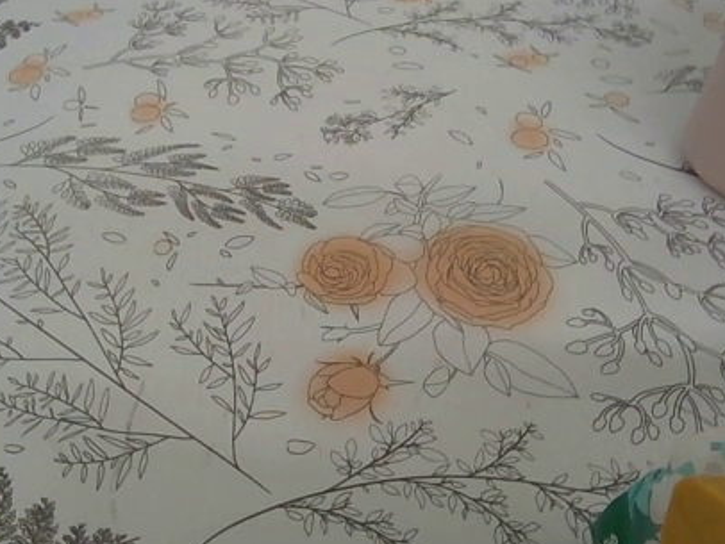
Estimate depth: the surface at x=43, y=518.
Answer:
162 mm
Estimate depth: the surface at x=665, y=200.
Answer:
236 mm
Estimate depth: the surface at x=100, y=82.
Answer:
266 mm
Estimate depth: the surface at x=420, y=395.
Answer:
187 mm
Estimate depth: the surface at x=50, y=357.
Answer:
189 mm
